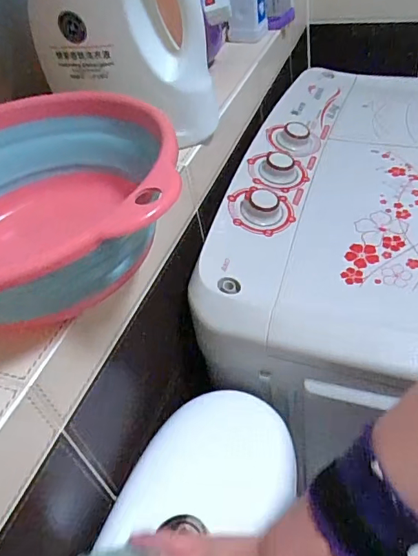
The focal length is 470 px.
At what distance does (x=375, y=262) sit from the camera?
1.811 ft

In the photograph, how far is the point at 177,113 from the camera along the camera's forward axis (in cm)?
54.9

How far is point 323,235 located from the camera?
58.8 centimetres

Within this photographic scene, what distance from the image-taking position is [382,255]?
1.827 ft

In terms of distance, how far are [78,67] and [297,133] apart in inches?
14.05

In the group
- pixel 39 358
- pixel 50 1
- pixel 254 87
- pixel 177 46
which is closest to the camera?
pixel 39 358

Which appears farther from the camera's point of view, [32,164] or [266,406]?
[266,406]

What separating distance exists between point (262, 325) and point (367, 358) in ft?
0.378

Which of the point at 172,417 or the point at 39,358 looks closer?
the point at 39,358

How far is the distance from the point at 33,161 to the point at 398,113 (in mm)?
609

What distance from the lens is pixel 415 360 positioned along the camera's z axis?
462mm

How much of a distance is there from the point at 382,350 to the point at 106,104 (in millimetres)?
371

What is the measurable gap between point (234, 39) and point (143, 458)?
68.3cm

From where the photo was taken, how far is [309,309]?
523 millimetres

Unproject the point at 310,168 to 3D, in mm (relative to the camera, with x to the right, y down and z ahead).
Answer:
(154, -167, 692)

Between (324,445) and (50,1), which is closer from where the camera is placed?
(50,1)

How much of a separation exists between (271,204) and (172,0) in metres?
0.265

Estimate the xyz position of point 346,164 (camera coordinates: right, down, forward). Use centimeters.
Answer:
(20.9, -17.2, 69.0)

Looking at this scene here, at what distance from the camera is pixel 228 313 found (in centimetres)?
52.7

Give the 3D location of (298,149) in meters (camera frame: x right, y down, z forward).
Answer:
(0.140, -0.202, 0.715)

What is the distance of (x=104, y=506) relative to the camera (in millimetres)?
503

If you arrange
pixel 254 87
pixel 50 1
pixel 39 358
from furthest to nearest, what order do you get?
pixel 254 87
pixel 50 1
pixel 39 358

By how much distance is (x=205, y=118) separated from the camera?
22.15 inches
